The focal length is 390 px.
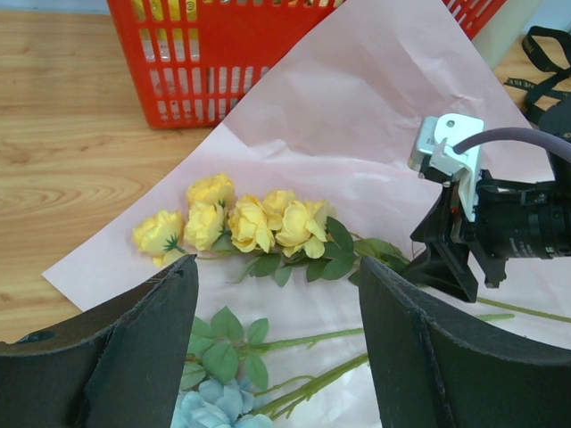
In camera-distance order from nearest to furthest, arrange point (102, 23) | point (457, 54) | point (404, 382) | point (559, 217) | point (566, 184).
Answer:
1. point (404, 382)
2. point (566, 184)
3. point (559, 217)
4. point (457, 54)
5. point (102, 23)

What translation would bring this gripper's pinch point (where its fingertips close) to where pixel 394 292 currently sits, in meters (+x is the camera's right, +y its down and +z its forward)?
(0.033, 0.003, -0.043)

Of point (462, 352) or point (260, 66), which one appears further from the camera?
point (260, 66)

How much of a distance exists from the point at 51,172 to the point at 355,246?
355 mm

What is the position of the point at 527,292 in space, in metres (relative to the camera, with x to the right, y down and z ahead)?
(0.298, 0.096, 0.473)

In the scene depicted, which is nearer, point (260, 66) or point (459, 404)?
point (459, 404)

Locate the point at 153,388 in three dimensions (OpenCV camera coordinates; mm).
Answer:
(-33, 43, 94)

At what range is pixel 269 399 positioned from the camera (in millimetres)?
356

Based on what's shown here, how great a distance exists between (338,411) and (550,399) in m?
0.35

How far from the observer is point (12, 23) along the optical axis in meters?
0.54

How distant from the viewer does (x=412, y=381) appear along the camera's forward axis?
9.1 cm

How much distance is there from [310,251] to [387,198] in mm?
167

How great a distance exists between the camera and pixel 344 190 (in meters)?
0.50

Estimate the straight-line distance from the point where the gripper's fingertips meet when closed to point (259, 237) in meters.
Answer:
0.24

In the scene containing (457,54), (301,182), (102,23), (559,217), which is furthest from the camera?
(102,23)

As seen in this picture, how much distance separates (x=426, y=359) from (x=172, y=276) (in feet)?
0.24

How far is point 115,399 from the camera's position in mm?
72

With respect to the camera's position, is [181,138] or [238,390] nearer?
[238,390]

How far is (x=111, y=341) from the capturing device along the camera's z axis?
0.07 metres

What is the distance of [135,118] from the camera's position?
19.65 inches

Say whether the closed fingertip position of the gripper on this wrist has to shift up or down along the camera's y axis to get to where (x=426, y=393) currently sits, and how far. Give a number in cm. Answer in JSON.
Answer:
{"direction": "down", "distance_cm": 2.0}

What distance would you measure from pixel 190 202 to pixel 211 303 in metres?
0.11

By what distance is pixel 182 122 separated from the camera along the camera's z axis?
486mm

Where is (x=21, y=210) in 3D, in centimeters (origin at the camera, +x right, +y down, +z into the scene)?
(-28.4, -0.3, 40.7)

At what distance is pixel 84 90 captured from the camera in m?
0.51

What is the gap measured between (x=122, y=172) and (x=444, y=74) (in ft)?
1.27

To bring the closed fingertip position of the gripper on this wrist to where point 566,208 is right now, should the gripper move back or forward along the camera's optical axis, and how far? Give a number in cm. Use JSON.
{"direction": "forward", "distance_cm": 12.2}
